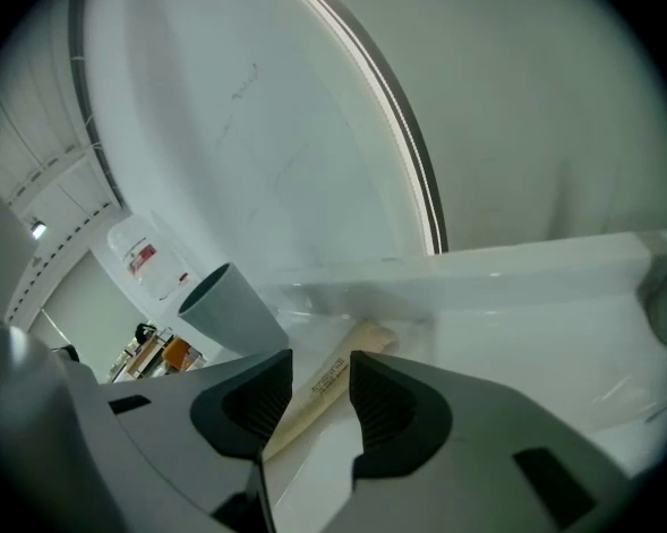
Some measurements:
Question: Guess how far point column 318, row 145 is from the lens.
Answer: about 11.1 cm

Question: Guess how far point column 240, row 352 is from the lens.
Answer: about 16.6 cm

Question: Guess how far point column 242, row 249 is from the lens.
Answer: about 29.7 cm

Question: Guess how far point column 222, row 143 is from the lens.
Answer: about 14.5 cm

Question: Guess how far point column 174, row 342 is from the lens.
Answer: about 100.6 cm

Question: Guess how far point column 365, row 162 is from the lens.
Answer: about 10.7 cm

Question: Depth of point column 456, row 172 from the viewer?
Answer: about 18.3 cm

